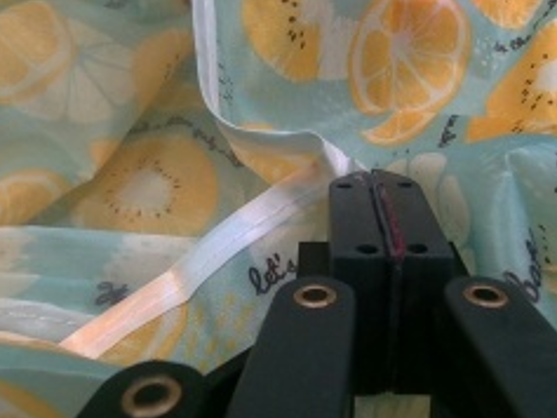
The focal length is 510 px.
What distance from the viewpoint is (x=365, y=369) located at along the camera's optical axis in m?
0.084

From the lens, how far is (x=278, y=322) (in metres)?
0.067

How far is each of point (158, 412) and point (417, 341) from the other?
0.043 meters

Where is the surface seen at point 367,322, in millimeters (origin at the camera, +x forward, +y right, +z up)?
(82, 15, -18)

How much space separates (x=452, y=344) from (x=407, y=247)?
0.020 metres

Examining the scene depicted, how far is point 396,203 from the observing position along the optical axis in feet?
0.324

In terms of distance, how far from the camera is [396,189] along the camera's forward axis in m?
0.109

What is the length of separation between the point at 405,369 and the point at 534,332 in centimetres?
2.6

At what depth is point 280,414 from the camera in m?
0.053

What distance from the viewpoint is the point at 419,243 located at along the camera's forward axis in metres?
0.084

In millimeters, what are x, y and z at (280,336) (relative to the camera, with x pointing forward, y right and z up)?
(65, 0, -16)

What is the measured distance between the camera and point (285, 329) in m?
0.066

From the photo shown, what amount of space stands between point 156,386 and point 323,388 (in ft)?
0.064

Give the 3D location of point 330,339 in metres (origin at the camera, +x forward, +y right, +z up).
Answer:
(0.064, 0.007, -0.016)

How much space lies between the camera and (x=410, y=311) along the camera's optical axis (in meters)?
0.081

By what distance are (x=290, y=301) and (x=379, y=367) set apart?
0.023 metres

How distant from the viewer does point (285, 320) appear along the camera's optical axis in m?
0.068
